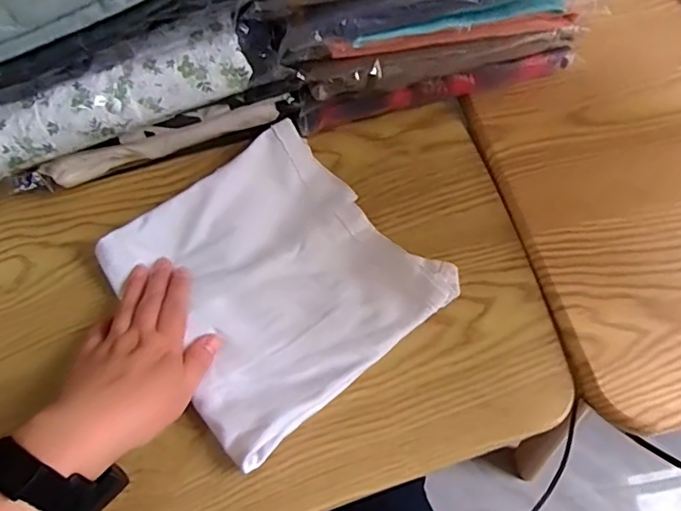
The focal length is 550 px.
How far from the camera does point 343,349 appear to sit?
422mm

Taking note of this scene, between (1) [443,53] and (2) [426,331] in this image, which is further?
(1) [443,53]

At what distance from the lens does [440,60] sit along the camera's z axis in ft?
1.621

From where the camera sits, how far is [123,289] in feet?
1.482

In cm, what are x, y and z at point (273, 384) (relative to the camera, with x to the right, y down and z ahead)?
(-4.9, 9.5, 40.8)

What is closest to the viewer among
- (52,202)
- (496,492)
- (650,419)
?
(650,419)

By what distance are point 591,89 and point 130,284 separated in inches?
17.91

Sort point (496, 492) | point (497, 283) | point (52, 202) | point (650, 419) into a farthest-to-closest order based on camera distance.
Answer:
point (496, 492), point (52, 202), point (497, 283), point (650, 419)

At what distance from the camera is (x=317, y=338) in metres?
0.428

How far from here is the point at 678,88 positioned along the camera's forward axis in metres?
0.527

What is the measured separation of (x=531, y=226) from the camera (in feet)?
1.546

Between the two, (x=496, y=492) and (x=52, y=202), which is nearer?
(x=52, y=202)

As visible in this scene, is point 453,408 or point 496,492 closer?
point 453,408

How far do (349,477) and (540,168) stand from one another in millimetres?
308

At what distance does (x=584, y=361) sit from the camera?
0.419 m

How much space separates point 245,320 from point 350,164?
0.591 feet

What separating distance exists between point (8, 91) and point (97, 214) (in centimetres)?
13.5

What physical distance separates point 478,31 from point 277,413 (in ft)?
1.151

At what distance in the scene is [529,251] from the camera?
0.465m

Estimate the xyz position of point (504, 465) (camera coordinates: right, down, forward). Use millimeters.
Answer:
(308, 395, 1048)

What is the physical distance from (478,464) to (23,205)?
89.2cm

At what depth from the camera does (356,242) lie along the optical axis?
46.7 cm

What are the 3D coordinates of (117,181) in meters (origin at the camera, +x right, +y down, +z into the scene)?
(-0.210, -0.069, 0.518)
